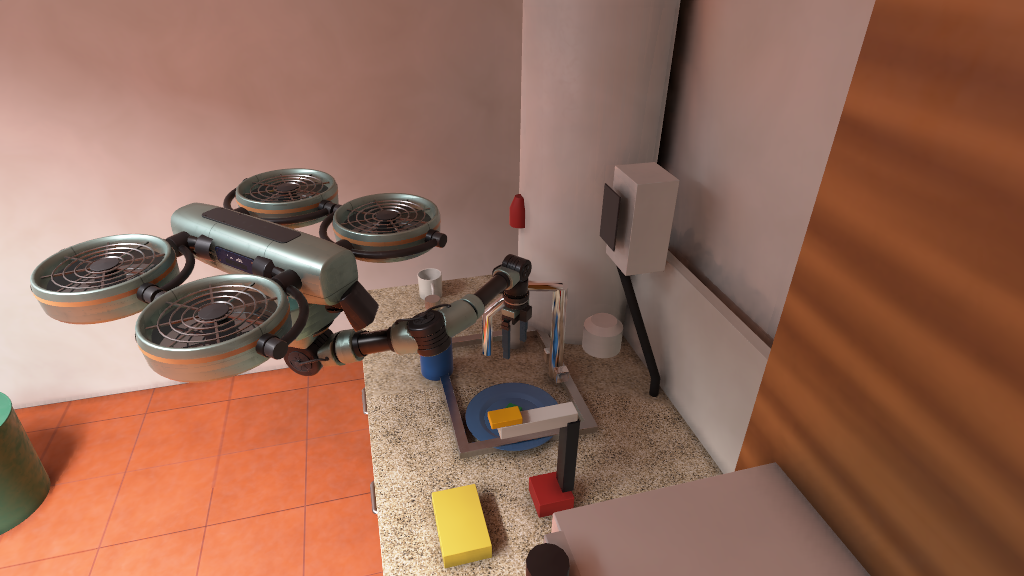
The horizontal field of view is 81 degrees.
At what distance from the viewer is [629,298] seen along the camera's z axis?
174.2 cm

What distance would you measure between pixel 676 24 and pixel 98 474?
9.955 ft

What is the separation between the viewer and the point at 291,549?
242.8 centimetres

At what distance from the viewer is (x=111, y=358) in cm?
309.0

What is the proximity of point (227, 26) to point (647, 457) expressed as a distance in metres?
2.343

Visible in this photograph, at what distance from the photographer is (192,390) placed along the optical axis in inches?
127.20

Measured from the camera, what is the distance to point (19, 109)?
243.3cm

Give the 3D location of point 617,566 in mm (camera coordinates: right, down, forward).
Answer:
(90, 238, 510)

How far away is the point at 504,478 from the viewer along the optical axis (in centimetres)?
156.8

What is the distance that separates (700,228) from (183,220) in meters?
1.351

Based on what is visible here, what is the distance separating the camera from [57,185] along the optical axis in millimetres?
2612

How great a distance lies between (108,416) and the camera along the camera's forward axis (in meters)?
3.057

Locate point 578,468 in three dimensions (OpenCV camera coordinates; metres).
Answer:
(0.178, 0.482, 1.599)

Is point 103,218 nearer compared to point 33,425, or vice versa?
point 103,218

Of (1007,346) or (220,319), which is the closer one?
(1007,346)

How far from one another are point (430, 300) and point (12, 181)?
2.106 m

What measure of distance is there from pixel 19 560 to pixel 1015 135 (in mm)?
3243

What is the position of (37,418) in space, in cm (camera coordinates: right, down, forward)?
(-241.0, 66.3, 303.9)

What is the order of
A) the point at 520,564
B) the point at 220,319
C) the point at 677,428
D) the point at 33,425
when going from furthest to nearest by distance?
the point at 33,425
the point at 677,428
the point at 520,564
the point at 220,319

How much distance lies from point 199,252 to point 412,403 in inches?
30.07

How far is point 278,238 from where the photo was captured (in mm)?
1235

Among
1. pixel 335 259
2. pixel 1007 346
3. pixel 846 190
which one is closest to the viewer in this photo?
pixel 1007 346

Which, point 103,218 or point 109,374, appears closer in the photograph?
point 103,218
